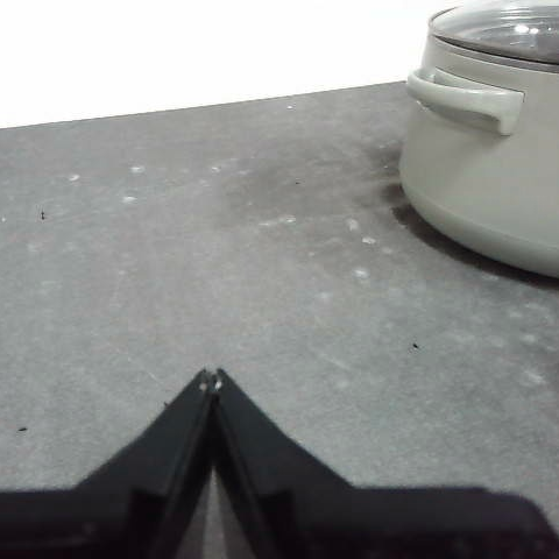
Need to move the gripper away from the lid at pixel (535, 29) — which way sideways should it go?
left
Compared to the pot at pixel (488, 151), is the lid at pixel (535, 29) down or up on screen?
up
If the gripper moves 24 centimeters straight forward, do its fingertips undershoot the position level with the lid at pixel (535, 29)?
Yep
Is the pot at pixel (488, 151) to the left or right of the gripper in the image?
right
i'm wondering: would 30 centimeters forward take the fingertips past the pot at pixel (488, 151)?
Yep
